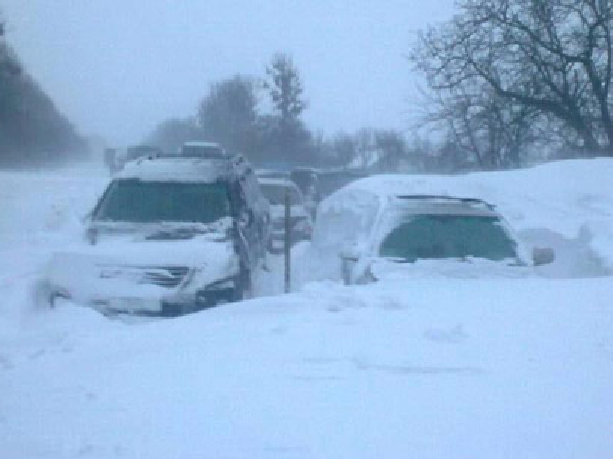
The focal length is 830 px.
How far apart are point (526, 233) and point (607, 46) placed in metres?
7.32

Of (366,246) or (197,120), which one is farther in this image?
(197,120)

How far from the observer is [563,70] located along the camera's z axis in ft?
60.0

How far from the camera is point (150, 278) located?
762 centimetres

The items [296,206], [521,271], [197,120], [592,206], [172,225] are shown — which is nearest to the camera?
[521,271]

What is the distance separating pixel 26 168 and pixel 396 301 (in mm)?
13035

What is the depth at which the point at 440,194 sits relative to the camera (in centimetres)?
942

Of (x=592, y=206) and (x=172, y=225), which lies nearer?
(x=172, y=225)

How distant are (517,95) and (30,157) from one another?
441 inches

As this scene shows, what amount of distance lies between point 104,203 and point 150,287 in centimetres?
225

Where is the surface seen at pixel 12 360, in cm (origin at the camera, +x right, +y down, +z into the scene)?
(-178, 79, 505)

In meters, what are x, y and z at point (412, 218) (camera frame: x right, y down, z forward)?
(1.05, -0.11, 8.18)

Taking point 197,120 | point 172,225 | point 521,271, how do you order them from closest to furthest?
point 521,271, point 172,225, point 197,120

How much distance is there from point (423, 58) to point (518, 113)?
314 cm

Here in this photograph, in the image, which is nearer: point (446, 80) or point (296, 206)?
point (296, 206)

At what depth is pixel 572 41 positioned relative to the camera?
17.4 metres

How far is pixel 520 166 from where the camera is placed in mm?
20545

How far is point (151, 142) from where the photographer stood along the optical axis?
23.2 meters

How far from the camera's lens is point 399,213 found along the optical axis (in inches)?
325

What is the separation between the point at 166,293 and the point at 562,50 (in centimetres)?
1307

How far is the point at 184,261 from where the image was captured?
7.78m

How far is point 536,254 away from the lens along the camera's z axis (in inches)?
303

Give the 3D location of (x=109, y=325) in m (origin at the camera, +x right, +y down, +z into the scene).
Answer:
(-1.51, 0.73, 6.38)
